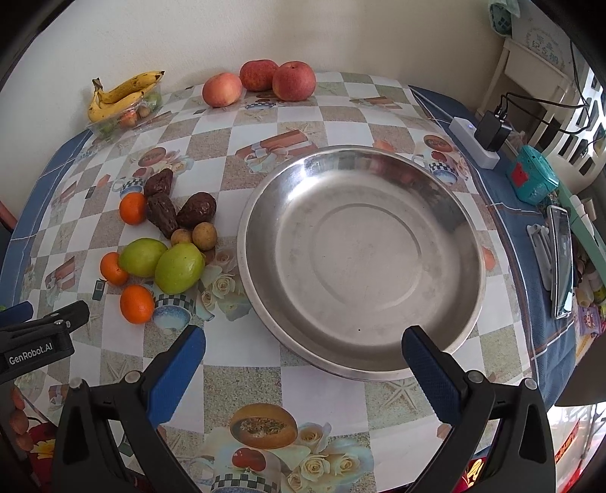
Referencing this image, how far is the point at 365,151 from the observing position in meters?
0.23

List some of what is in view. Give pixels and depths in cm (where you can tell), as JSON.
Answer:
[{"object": "bare steel dish", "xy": [360, 261], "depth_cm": 21.3}, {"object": "plugged charger", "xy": [481, 142], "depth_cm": 26.9}, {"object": "phone", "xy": [561, 261]}]

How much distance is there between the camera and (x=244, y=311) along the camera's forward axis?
0.626 ft

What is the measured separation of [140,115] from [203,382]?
1.704 feet

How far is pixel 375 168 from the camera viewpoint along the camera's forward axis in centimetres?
24.2

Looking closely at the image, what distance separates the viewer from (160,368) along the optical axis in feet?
0.22

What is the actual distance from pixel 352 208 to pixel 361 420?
0.663ft

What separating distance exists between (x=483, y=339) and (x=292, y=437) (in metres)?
0.20

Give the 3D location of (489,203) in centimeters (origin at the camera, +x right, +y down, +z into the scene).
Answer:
(26.7, -8.2, 24.4)

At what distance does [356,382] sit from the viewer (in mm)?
165

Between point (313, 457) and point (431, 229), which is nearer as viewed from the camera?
point (313, 457)

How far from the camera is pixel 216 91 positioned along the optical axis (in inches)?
11.59

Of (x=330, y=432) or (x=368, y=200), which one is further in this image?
(x=368, y=200)

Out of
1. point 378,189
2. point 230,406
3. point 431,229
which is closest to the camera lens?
point 230,406

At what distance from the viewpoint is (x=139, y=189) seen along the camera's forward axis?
254 millimetres

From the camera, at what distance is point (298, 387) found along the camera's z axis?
0.536 feet

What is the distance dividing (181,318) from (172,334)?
1.7 centimetres

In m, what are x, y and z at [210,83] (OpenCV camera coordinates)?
(-0.155, -0.300, 0.288)
